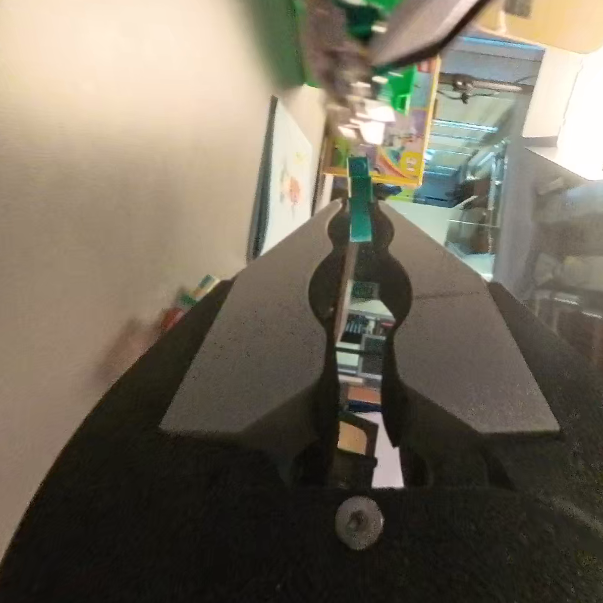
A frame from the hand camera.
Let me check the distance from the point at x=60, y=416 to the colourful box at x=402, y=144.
52.0 cm
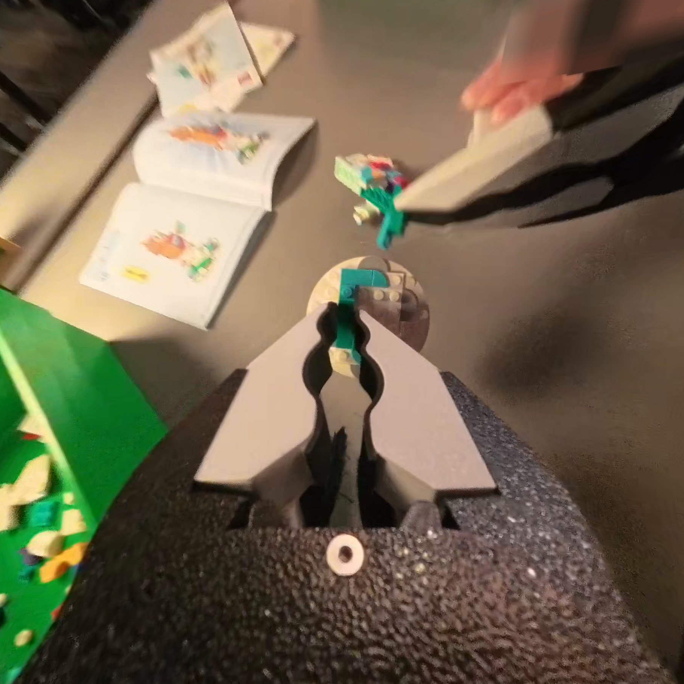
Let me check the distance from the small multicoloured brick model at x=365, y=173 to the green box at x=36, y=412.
24.1 cm
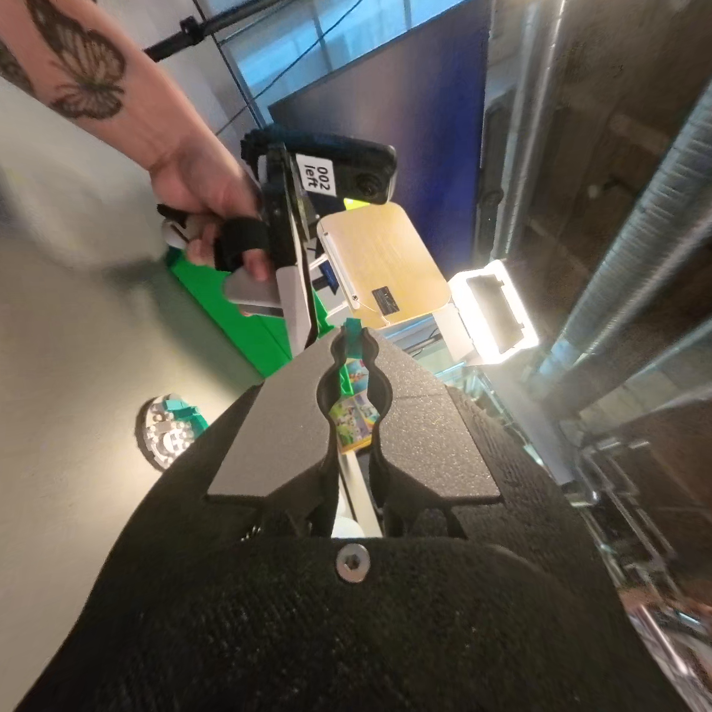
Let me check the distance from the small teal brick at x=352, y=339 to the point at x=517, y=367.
554.1 cm
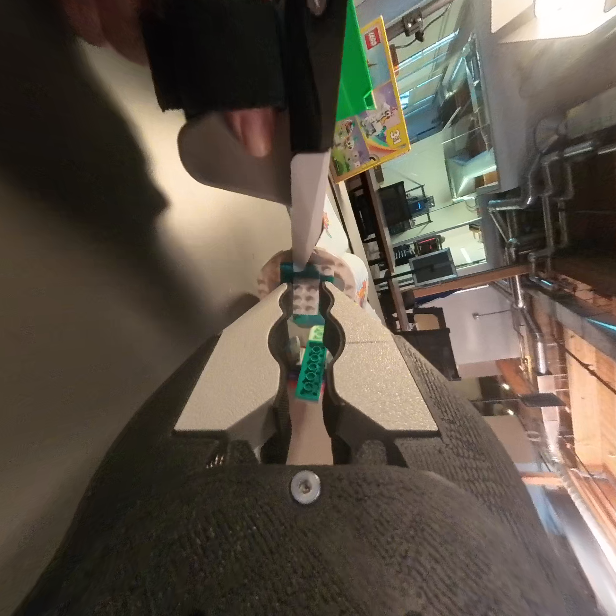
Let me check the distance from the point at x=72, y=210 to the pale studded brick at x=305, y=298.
10.6 cm
